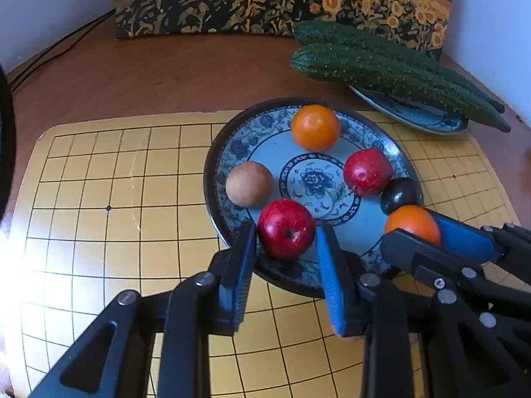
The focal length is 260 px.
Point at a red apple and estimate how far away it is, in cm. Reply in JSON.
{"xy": [286, 226], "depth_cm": 11.9}
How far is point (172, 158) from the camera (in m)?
0.166
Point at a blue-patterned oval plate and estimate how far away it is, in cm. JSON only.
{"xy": [422, 116], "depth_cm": 24.4}
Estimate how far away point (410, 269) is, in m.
0.107
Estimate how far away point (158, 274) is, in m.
0.121
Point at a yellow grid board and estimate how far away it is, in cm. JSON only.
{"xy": [110, 215], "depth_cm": 13.3}
